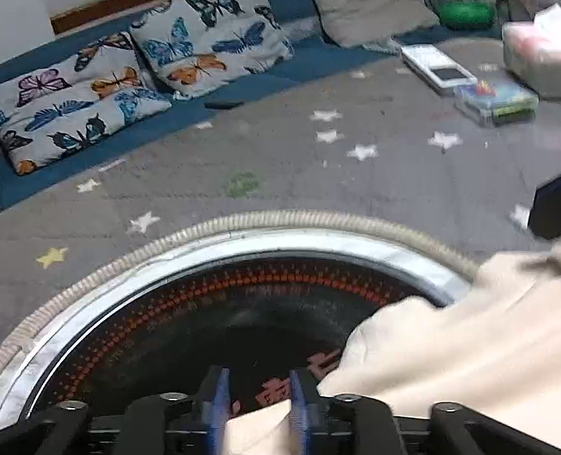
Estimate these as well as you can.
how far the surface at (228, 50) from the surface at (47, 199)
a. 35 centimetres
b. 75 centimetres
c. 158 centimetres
c.
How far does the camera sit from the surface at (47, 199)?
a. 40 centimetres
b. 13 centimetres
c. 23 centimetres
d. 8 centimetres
a.
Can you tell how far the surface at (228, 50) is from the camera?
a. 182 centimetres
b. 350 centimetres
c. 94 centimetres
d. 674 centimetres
a.
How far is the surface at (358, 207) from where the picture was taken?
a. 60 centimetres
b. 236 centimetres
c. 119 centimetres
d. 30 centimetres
d.
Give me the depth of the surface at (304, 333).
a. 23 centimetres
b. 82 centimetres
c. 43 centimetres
a.
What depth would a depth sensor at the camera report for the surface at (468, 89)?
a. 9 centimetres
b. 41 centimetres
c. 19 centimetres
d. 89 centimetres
b.
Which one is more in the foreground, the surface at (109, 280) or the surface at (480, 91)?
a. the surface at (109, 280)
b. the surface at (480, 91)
a.
